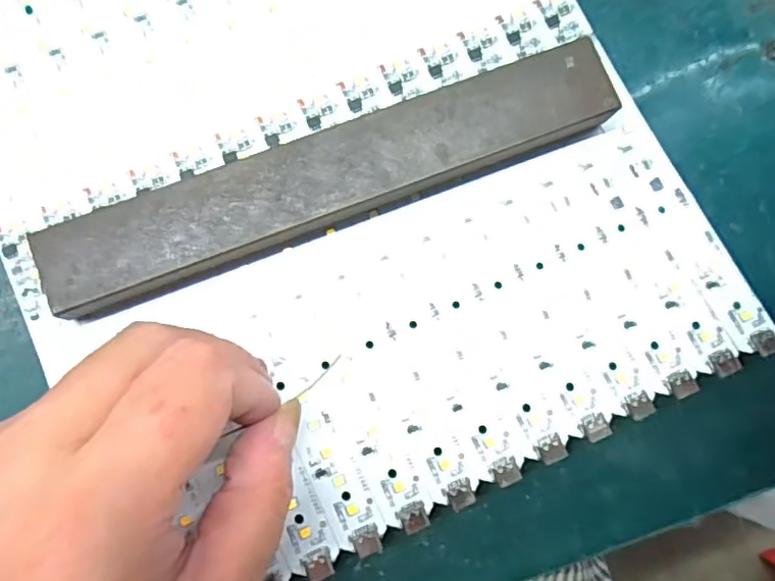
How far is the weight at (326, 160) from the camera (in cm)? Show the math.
Endpoints: (40, 283), (609, 78)
True span ≈ 21.8 cm
Apparent span = √((609 - 40)² + (283 - 78)²) = 605 px
Focal length ≈ 570 px
Depth = focal length · true span / apparent span = 570 · 21.8 / 605 = 20.5 cm
